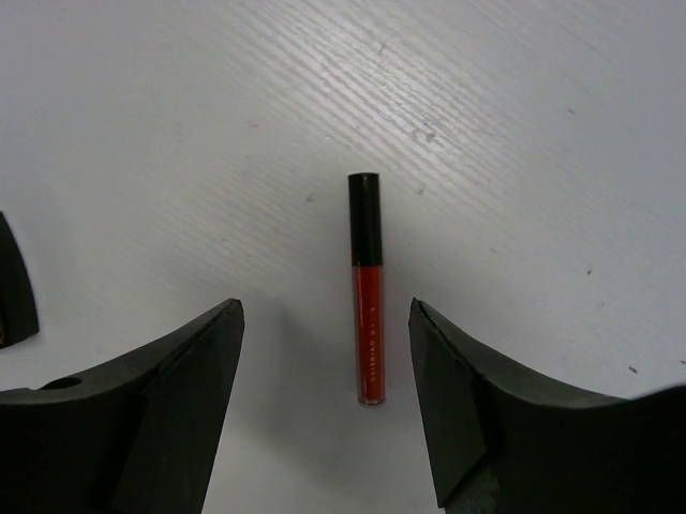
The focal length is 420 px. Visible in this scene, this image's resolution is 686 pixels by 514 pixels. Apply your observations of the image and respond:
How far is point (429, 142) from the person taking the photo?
176 mm

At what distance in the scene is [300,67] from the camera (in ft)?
0.569

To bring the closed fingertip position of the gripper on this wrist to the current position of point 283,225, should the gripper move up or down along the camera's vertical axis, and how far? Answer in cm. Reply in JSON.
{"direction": "up", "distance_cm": 3.3}

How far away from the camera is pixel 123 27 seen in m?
0.175

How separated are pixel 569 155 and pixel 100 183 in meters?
0.205

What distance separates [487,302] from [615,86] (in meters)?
0.102

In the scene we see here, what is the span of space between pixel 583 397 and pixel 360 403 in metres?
0.138

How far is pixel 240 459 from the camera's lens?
21.1 centimetres

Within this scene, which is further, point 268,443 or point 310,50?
point 268,443

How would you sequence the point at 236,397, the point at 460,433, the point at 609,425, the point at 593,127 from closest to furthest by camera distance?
the point at 609,425
the point at 460,433
the point at 593,127
the point at 236,397

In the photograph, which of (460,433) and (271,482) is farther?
(271,482)

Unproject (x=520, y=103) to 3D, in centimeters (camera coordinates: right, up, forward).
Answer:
(7.2, 6.6, 17.1)

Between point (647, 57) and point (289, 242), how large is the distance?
0.163 metres

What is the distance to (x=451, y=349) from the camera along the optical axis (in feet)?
0.323

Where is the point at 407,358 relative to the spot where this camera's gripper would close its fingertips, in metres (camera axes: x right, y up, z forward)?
(0.036, -0.027, 0.045)

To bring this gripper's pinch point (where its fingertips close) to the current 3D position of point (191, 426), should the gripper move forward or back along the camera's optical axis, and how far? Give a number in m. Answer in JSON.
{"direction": "back", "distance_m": 0.049}

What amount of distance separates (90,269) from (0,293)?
37 mm

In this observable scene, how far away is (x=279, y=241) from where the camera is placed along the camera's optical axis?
0.618 ft

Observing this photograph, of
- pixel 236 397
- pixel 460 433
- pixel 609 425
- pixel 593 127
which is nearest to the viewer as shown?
pixel 609 425

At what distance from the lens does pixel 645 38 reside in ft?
0.535

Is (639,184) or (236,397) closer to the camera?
(639,184)

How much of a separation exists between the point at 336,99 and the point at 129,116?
0.091 m

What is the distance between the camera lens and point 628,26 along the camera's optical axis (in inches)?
6.40

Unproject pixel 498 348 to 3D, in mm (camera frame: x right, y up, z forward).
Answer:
(71, -39, 192)

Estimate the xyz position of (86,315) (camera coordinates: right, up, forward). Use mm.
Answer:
(-124, -25, 201)

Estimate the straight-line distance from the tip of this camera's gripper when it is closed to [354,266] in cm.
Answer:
3.6

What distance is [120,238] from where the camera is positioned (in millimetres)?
193
